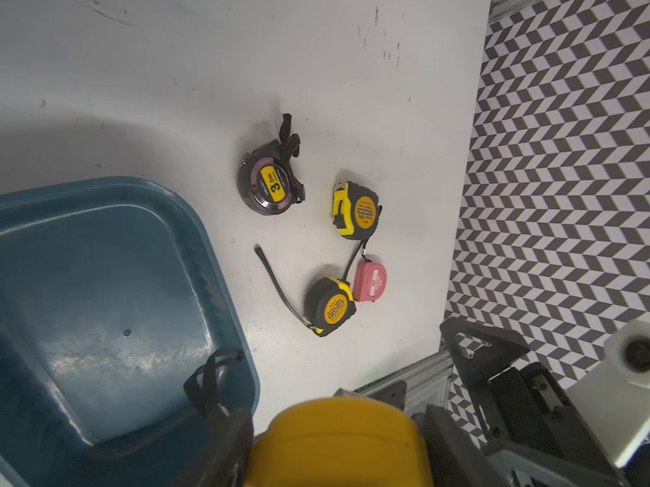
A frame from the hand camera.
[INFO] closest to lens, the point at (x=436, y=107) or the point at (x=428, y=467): The point at (x=428, y=467).
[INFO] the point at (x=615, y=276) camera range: 507 mm.
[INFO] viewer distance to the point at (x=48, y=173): 213 mm.
